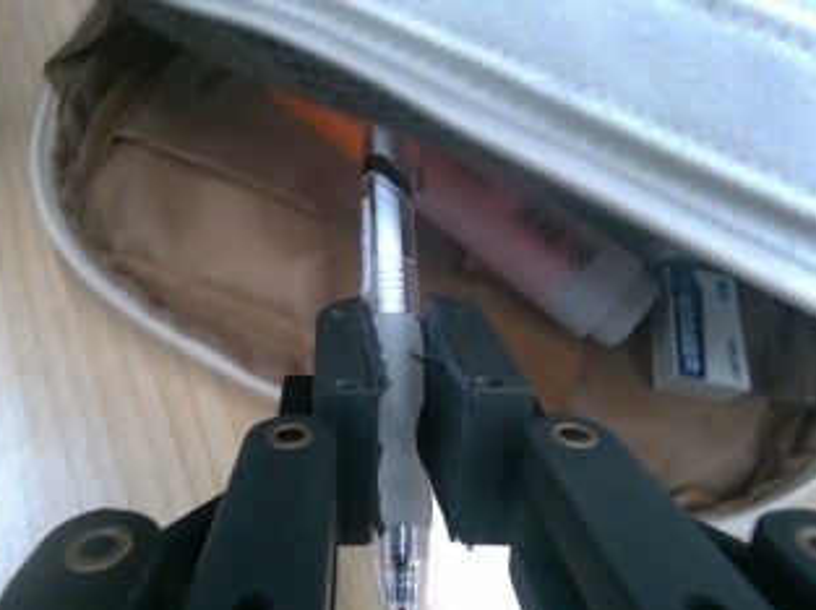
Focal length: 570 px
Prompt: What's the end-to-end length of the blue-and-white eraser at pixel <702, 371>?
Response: Approximately 3.2 cm.

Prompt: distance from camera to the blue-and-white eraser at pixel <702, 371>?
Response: Roughly 13.1 cm.

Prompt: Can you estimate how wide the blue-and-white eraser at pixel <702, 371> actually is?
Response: Around 2.1 cm across.

